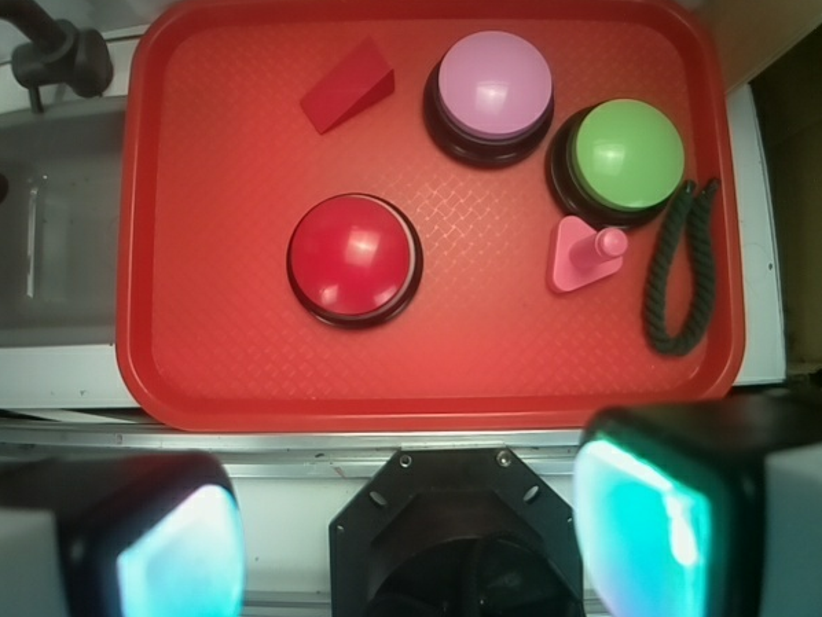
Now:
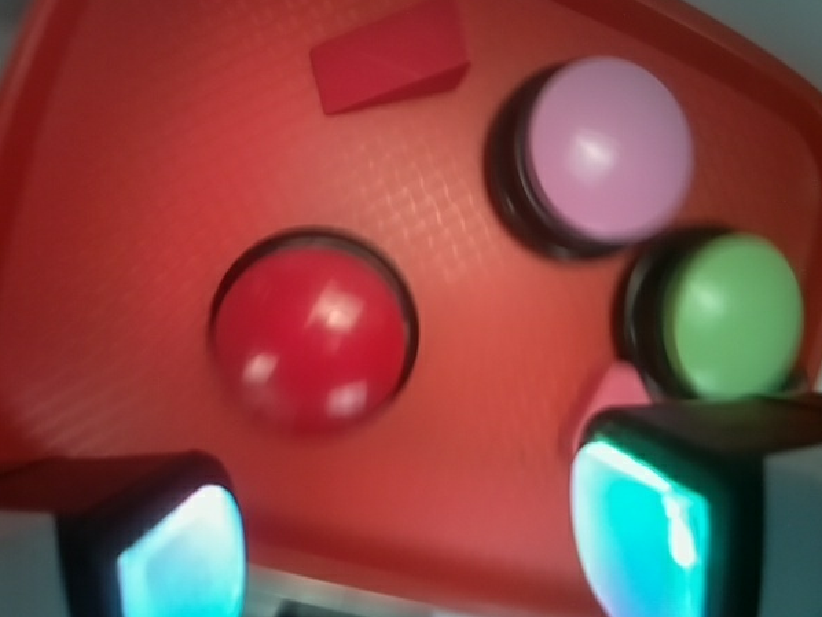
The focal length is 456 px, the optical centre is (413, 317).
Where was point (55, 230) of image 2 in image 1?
[180, 255]
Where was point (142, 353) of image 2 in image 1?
[252, 313]
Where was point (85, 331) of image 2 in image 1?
[214, 310]
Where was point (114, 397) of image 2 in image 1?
[242, 347]
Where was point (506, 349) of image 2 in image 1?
[484, 237]
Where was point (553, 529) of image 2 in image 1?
[568, 354]
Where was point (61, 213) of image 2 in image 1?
[181, 244]
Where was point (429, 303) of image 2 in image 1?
[422, 224]
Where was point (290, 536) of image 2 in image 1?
[380, 406]
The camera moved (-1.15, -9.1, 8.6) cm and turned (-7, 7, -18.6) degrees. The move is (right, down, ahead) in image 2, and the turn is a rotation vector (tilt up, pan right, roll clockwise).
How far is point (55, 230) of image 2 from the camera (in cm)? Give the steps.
Match in image 1: (180, 255)
Lens distortion: too large to triangulate
Depth by eye ~ 17.9 cm
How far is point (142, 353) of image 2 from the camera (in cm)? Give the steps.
Match in image 1: (252, 313)
Lens distortion: small
Corrected for the turn = (252, 313) rotated by (7, -7, 18.6) degrees = (204, 192)
Shift in y = 192 - 353 = -161 px
Pixels from centre = 192 - 317 = -125 px
Depth = (focal length * move down - pixels from centre * move ahead) / shift = (456 * (-9.1) - (-125) * 8.6) / (-161) = (-4149.6 - (-1075)) / (-161) = -3074.6 / (-161) = 19.1 cm
